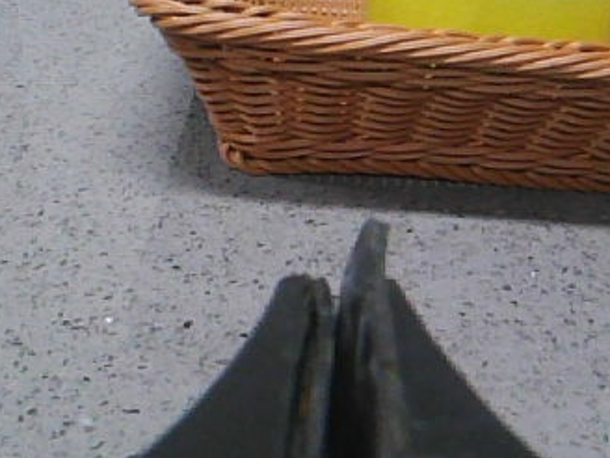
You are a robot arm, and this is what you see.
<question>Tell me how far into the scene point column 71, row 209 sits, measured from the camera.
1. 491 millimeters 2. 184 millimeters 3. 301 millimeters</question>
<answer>3</answer>
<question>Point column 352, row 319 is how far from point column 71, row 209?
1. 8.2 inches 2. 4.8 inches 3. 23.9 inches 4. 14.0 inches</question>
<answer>1</answer>
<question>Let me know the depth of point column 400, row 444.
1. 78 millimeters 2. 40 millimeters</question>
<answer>1</answer>
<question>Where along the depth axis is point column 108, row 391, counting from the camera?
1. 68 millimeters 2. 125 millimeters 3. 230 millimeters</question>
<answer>3</answer>
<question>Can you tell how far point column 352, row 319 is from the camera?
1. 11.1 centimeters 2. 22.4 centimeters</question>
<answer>1</answer>
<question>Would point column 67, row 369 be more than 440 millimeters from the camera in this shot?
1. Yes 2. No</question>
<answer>2</answer>
